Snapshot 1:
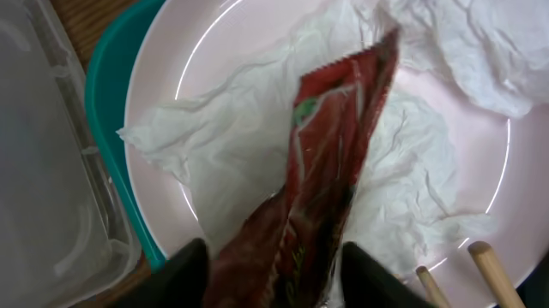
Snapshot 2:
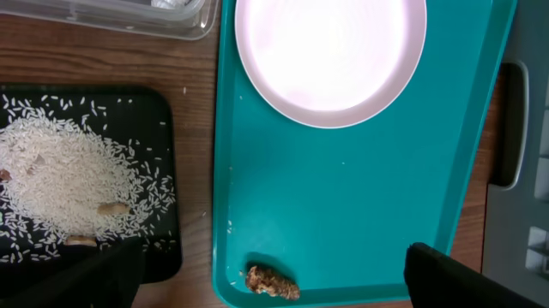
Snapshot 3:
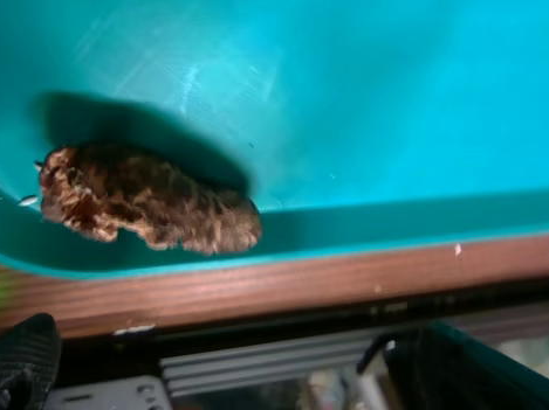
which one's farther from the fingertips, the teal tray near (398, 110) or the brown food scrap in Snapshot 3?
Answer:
teal tray
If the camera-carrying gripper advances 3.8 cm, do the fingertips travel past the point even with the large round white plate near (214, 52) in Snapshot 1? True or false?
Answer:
false
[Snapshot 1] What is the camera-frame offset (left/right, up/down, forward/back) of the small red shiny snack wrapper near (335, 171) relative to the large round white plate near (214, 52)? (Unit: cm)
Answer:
4.8 right, then 5.4 down, then 4.0 back
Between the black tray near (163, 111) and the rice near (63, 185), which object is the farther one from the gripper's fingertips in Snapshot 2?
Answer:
rice
